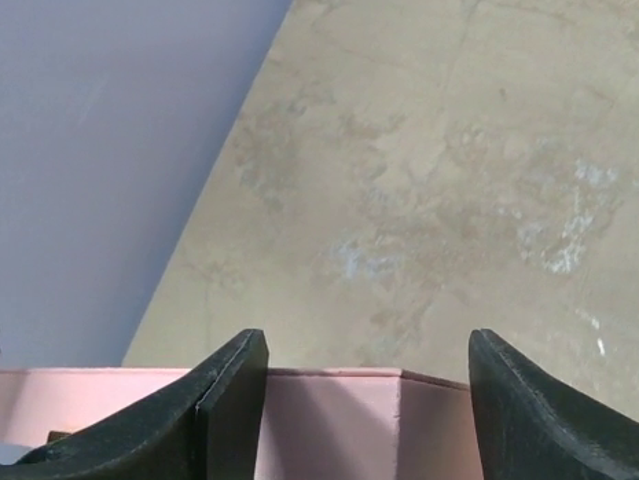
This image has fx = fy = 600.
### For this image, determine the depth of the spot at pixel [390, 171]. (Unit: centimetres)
47.1cm

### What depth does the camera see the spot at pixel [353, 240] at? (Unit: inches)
18.7in

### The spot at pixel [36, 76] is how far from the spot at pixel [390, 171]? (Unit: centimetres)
30.8cm

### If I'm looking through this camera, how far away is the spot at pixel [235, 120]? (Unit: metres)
0.650m

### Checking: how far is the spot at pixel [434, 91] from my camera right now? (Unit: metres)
0.467m

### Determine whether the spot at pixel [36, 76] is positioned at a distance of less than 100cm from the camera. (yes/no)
yes

